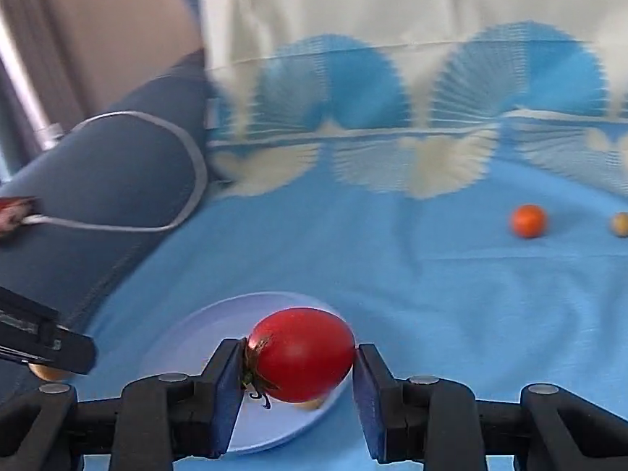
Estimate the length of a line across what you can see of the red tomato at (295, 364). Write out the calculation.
Physical size ≈ 2.5 cm
Opposite edges: (283, 401), (314, 308)
Apparent size = √((314 - 283)² + (401 - 308)²) = 98 px
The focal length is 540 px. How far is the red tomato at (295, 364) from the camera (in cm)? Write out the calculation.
Distance = focal length · physical size / apparent size = 540 · 2.5 / 98 = 13.8 cm
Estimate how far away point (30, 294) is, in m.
0.53
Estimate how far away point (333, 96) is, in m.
0.83
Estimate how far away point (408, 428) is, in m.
0.09
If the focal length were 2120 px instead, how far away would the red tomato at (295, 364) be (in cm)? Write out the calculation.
Distance = focal length · physical size / apparent size = 2120 · 2.5 / 98 = 54.1 cm
